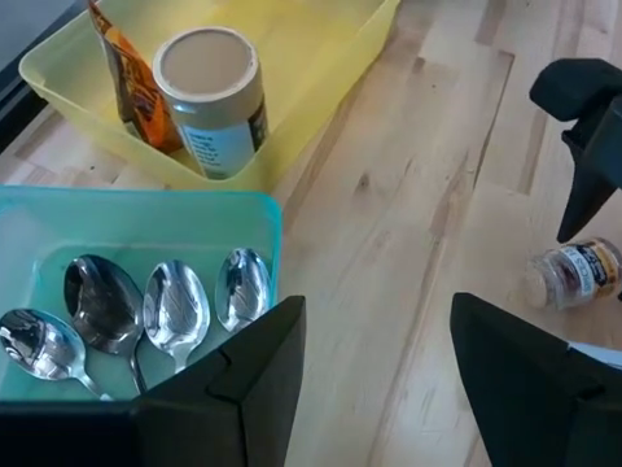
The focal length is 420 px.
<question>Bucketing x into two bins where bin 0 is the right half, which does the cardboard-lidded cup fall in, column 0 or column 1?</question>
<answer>column 1</answer>
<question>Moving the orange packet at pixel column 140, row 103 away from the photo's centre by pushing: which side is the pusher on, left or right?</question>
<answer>right</answer>
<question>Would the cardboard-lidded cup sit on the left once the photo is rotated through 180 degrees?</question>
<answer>no</answer>
